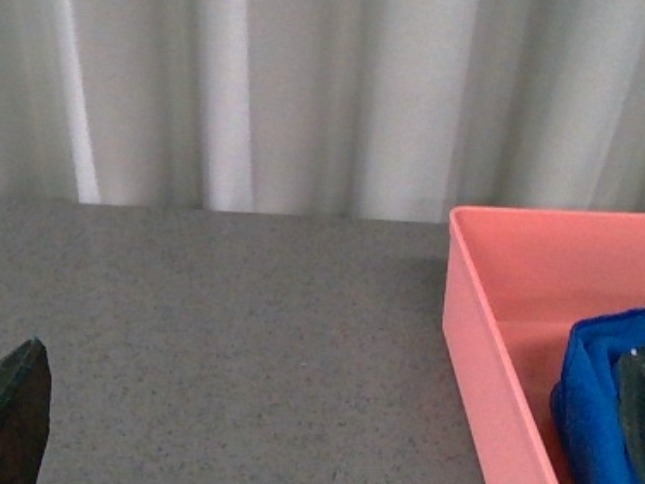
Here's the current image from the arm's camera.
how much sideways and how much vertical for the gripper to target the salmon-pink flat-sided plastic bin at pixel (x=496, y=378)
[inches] 4.8 inches to the right and 8.1 inches down
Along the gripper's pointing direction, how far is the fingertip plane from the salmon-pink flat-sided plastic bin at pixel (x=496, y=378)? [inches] ~8.2 inches
